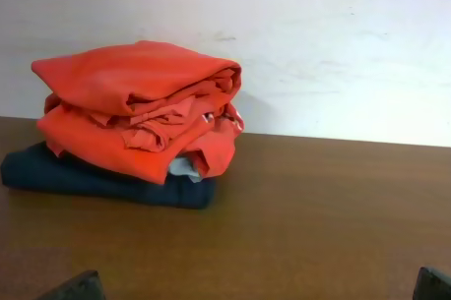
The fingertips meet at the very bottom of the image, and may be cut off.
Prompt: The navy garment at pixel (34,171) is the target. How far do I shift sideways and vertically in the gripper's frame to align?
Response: 28.2 cm to the left, 10.0 cm down

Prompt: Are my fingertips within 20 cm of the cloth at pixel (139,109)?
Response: No

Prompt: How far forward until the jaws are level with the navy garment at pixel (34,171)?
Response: 28.3 cm

